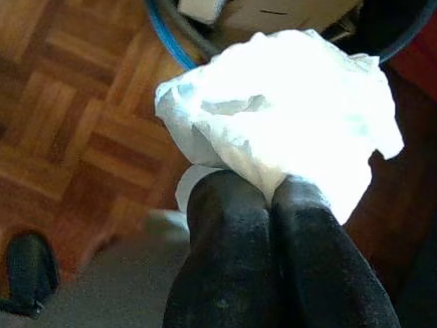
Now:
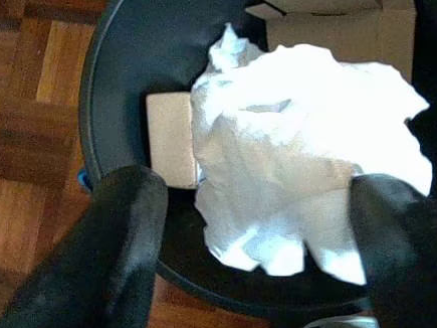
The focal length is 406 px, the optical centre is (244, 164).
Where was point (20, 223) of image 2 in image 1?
[19, 17]
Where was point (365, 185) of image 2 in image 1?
on the gripper
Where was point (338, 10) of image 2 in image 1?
out of view
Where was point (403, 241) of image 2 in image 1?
on the gripper
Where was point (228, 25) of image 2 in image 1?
out of view
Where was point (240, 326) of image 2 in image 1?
hidden
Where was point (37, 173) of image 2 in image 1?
out of view
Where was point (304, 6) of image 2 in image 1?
out of view
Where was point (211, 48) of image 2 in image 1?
out of view
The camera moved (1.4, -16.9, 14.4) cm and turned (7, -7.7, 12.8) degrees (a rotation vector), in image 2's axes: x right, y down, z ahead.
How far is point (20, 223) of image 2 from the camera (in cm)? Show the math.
Match in image 1: (19, 17)
Lens distortion: small
Without the rotation = (19, 17) rotated by (-7, 7.7, -12.8) degrees = (72, 120)
Shift in y = 120 − 223 = -103 px
Pixels from centre = 120 − 164 = -44 px
Depth = (focal length × move down − pixels from centre × move ahead) ÷ shift = (406 × (-16.9) − (-44) × 14.4) ÷ (-103) = (-6861.4 − (-633.6)) ÷ (-103) = -6227.8 ÷ (-103) = 60.5 cm
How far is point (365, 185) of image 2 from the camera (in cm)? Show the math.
Match in image 1: it moves with the camera, so can't triangulate
Estimated depth ≈ 9.4 cm
